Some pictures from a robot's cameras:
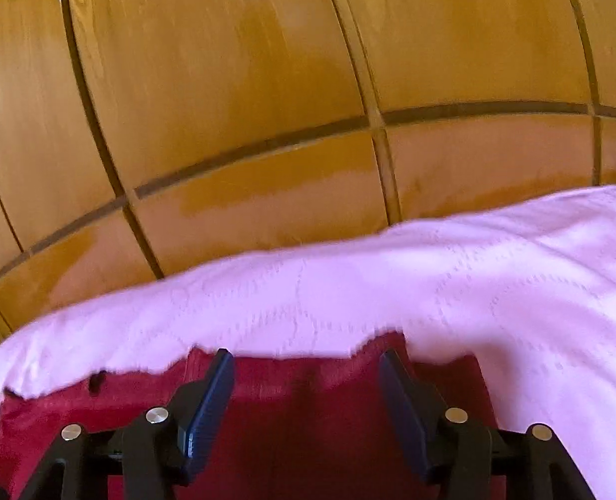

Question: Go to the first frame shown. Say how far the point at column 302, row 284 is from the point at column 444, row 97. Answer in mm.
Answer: 308

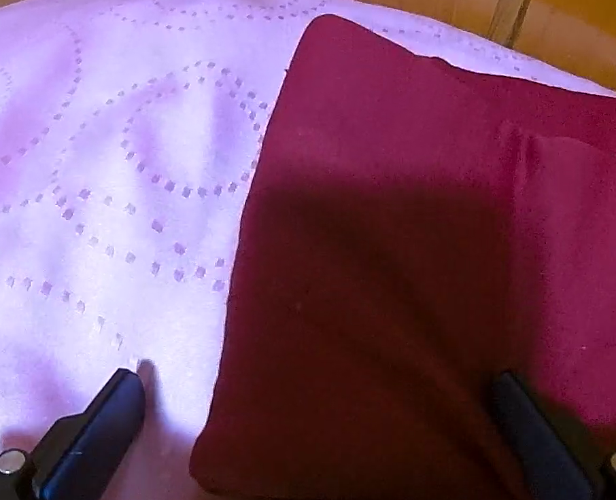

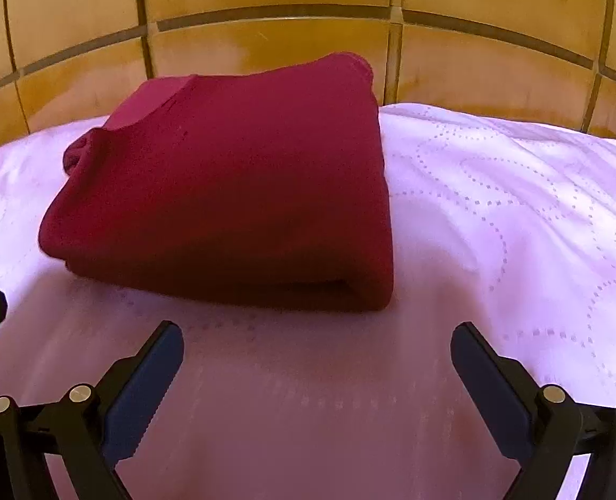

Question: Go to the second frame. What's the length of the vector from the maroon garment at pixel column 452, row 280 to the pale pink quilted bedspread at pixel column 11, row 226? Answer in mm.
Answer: 154

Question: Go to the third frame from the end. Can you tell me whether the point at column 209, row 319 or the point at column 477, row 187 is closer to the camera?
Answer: point at column 209, row 319

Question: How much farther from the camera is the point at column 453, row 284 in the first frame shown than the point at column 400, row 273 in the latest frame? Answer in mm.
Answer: 69

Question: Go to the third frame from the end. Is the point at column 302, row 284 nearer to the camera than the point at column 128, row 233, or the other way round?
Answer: point at column 302, row 284

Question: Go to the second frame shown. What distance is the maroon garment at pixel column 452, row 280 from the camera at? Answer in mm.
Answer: 124

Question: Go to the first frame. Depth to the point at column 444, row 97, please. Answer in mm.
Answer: 350

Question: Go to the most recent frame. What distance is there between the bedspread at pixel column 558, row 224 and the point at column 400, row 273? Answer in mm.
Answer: 152

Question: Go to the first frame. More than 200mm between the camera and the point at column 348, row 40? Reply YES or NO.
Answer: YES

